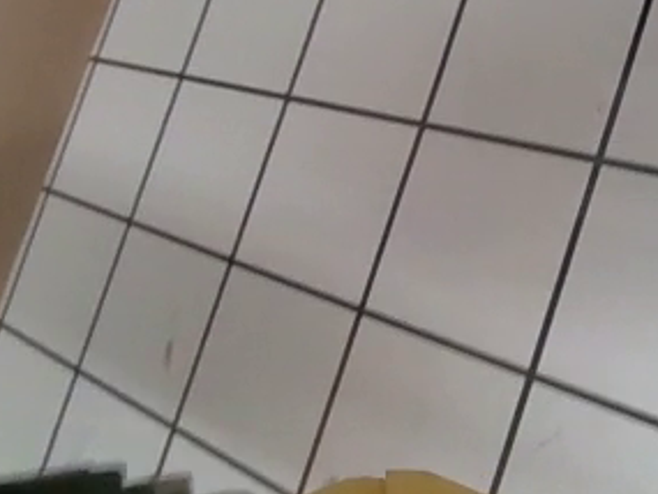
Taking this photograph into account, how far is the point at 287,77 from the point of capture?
1.754ft

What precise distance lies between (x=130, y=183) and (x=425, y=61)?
0.753ft

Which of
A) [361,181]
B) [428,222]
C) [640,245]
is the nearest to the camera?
[640,245]

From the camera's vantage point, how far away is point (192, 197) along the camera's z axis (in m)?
0.56

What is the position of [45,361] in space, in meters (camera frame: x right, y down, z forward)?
(-0.187, 0.075, 0.616)

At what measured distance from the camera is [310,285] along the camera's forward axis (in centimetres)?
49.0

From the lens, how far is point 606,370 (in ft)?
1.25

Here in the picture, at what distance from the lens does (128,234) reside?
0.59 meters

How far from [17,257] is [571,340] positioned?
1.399 ft

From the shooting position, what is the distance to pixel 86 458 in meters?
0.57

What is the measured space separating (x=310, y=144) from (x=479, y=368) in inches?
6.54

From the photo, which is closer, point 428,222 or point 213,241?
point 428,222

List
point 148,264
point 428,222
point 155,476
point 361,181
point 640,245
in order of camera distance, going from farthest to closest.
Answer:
point 148,264 > point 155,476 > point 361,181 > point 428,222 > point 640,245

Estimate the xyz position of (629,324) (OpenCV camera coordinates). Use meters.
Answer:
(0.126, 0.032, 0.379)

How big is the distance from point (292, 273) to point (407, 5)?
15.9 cm

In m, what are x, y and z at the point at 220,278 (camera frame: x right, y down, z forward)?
(-0.062, 0.017, 0.532)

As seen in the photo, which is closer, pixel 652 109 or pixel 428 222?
pixel 652 109

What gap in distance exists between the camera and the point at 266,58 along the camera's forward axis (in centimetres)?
54.9

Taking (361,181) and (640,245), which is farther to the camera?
(361,181)

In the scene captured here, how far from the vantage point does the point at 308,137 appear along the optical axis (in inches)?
20.21

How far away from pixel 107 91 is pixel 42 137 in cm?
10.0

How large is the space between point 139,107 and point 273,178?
14.4 centimetres

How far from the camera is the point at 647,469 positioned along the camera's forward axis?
1.189 ft
